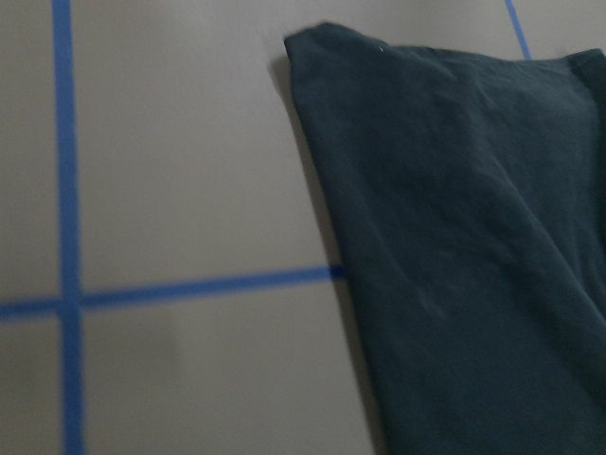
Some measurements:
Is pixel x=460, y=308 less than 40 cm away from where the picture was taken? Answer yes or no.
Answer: Yes.
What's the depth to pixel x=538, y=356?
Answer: 30.8 cm.
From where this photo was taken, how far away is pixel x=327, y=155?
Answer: 30.1 cm.
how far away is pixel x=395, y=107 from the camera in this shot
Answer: 32.5 cm.
